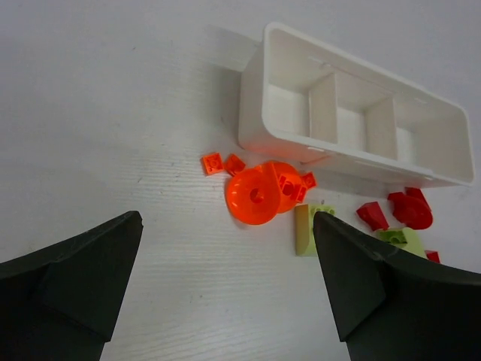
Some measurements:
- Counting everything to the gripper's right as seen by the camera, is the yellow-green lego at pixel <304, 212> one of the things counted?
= yes
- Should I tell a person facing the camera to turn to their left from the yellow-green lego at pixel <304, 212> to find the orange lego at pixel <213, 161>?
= no
